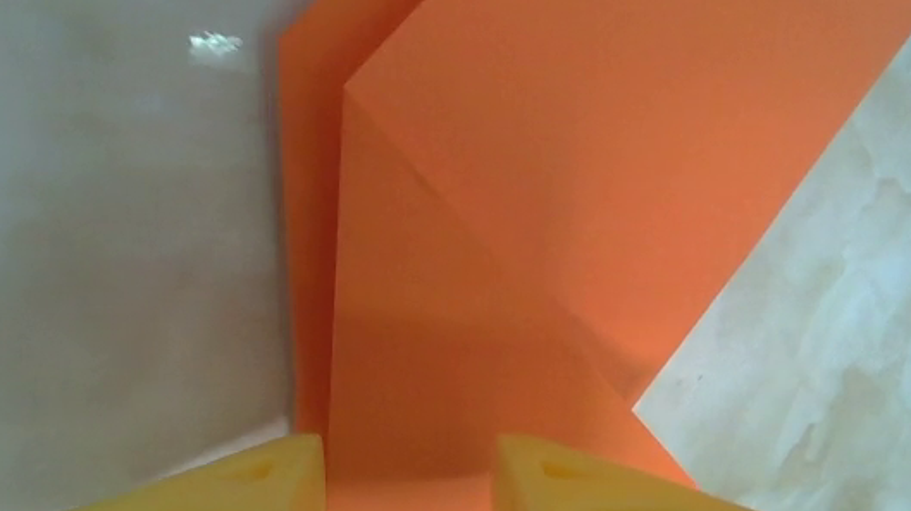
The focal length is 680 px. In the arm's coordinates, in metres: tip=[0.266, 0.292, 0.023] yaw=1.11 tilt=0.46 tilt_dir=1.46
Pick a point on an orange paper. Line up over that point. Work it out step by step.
Orange paper: pixel (631, 100)
Going straight down, the gripper lands at: (391, 438)
Error right in the image ≈ 0.044 m
Error up in the image ≈ 0.046 m
Image right, in the arm's axes = (cos(yaw), sin(yaw)) = (cos(1.11), sin(1.11)) = (0.445, 0.896)
Image up, in the arm's axes = (-sin(yaw), cos(yaw)) = (-0.896, 0.445)
Move = error right × image right + error up × image up = 0.044 × (0.445, 0.896) + 0.046 × (-0.896, 0.445) = (-0.022, 0.060) m
Goal = tip + move = (0.266, 0.292) + (-0.022, 0.060) = (0.244, 0.352) m
Distance to move = √((-0.022)² + 0.060²) = 0.064 m
Lined up before the move (within 0.02 m)? 0.064 ≥ 0.02, so no
